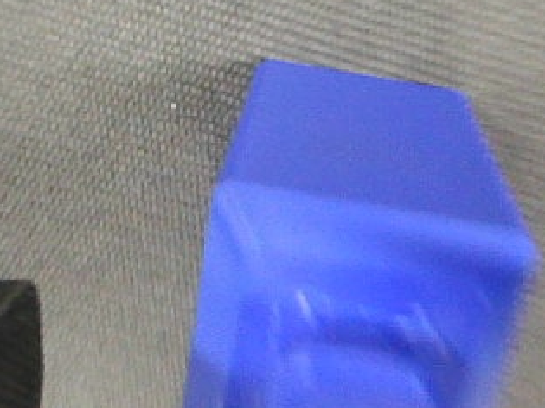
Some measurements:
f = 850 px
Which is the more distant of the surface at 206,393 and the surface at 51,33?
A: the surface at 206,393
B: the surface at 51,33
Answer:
B
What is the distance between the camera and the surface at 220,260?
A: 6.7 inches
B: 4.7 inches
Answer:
B
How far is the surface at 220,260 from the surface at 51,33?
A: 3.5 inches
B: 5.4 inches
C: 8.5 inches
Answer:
A
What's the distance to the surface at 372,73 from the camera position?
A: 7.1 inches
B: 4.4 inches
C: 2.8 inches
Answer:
A
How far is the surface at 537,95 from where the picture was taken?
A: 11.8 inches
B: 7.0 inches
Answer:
B
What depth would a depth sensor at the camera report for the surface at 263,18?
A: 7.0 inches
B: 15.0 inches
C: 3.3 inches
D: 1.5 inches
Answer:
A
